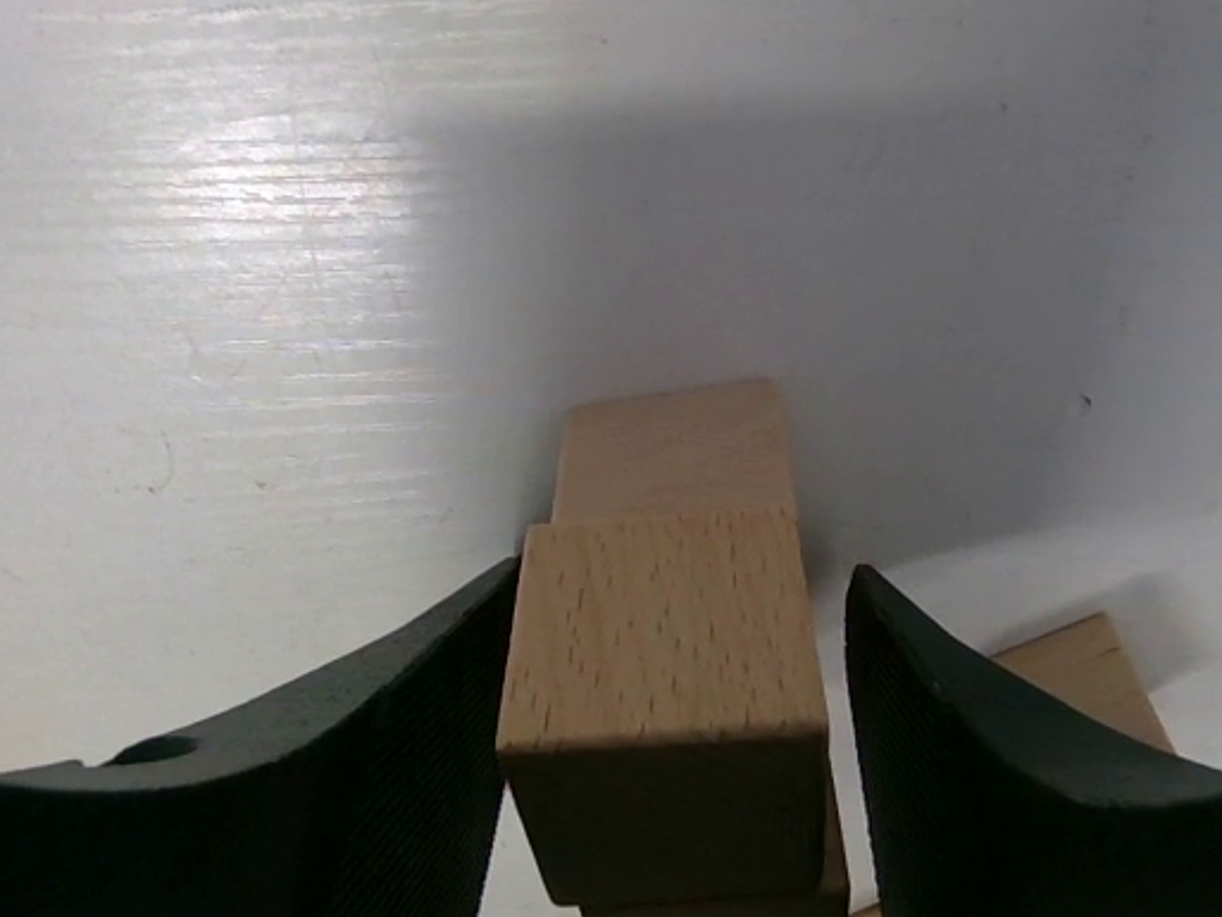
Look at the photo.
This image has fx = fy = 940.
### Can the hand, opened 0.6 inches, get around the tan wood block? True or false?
false

